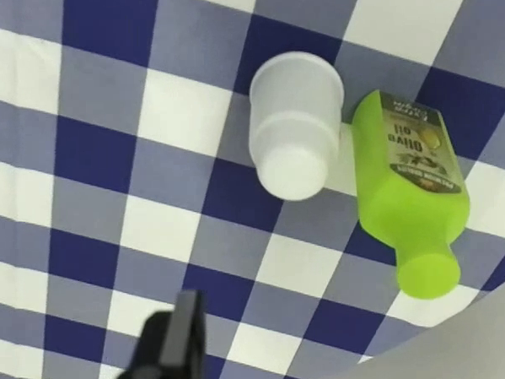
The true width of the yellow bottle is 4.0 cm.
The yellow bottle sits 22.1 cm from the camera.
